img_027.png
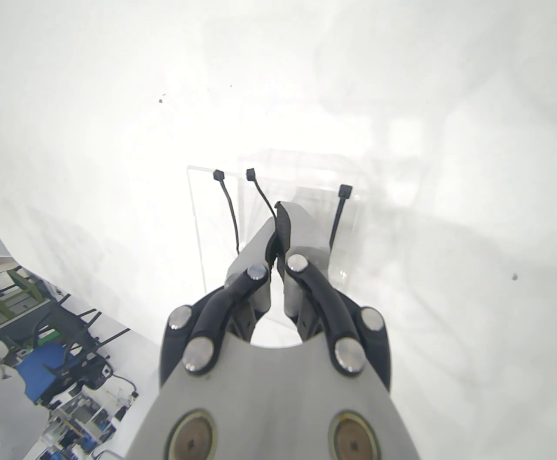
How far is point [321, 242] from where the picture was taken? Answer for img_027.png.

8.3 cm, roughly.

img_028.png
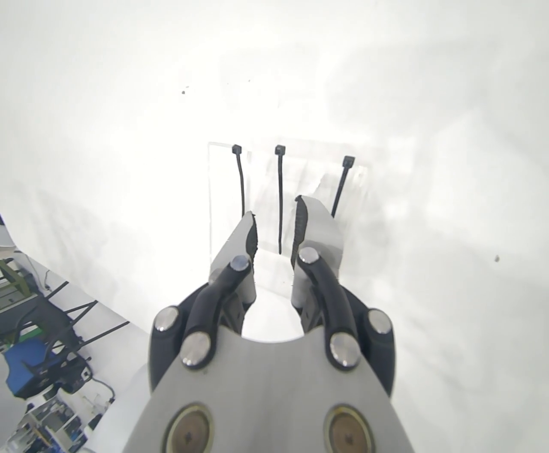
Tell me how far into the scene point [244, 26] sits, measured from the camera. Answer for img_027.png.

I'd estimate 10.2 cm.

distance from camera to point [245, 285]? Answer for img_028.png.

7.5 cm or so.

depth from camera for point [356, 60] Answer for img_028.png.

Roughly 10.8 cm.

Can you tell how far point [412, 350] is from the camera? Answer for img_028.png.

Depth: 15.2 cm.

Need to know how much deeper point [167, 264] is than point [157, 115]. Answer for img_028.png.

About 7.0 cm further away.

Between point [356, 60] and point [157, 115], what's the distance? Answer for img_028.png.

Around 16.6 cm.

